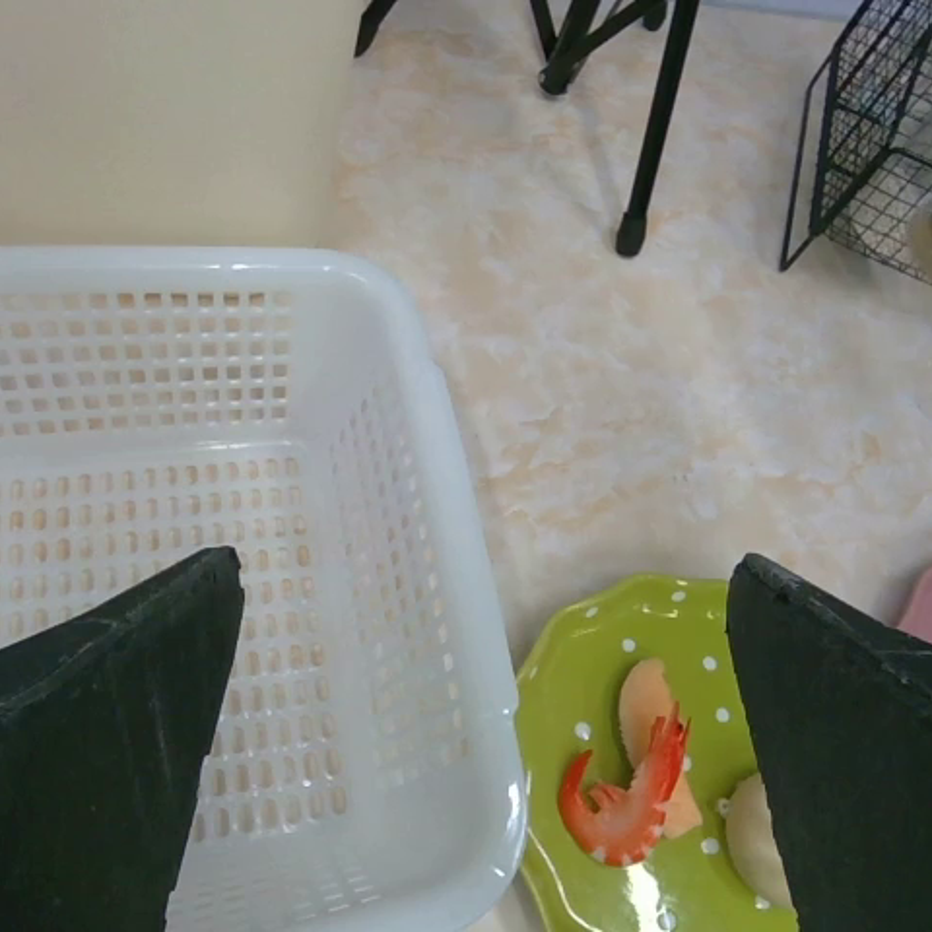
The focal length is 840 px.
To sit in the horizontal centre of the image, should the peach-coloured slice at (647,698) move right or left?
Left.
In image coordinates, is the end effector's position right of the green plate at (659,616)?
No.
